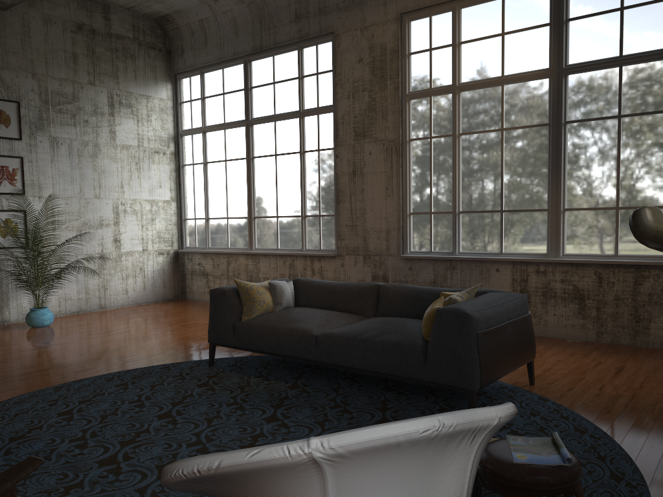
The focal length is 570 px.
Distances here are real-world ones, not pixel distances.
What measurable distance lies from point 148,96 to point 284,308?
6.59 m

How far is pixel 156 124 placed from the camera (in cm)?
1074

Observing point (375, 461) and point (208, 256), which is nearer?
point (375, 461)

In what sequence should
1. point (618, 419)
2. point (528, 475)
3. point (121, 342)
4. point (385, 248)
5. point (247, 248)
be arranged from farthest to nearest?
point (247, 248), point (385, 248), point (121, 342), point (618, 419), point (528, 475)

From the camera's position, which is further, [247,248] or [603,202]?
[247,248]

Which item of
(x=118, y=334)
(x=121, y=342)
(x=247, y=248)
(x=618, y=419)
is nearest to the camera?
(x=618, y=419)

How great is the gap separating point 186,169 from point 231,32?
2.66 m

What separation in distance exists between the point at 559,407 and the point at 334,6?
676 centimetres

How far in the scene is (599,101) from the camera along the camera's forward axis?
6.63 metres

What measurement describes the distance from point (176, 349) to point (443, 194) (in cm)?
406

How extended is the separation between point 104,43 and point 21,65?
1.56 meters

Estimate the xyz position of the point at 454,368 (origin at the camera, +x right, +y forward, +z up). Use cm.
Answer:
(89, 413, -73)

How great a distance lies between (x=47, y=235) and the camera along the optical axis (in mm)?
8427

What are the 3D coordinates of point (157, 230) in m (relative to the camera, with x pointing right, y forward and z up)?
(-3.29, 10.83, 0.70)

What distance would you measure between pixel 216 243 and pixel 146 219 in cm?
137

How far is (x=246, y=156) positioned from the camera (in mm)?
10019

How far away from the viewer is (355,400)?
4.71 m

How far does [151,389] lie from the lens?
5.12 m

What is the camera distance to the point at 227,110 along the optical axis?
33.7ft

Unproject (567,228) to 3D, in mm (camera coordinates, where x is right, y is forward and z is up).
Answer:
(2853, 6938, 463)

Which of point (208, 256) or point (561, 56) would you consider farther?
point (208, 256)

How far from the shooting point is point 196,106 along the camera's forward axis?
1075cm

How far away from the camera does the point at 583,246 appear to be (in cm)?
684
